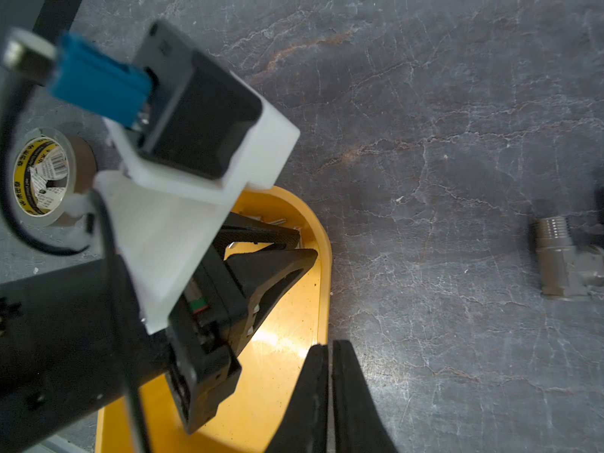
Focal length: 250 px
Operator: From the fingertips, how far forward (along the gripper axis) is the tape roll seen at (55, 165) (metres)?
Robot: 0.208m or so.
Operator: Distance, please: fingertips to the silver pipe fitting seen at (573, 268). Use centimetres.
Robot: Roughly 17.6cm.
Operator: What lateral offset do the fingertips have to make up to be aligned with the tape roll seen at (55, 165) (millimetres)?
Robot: 305mm left or so.
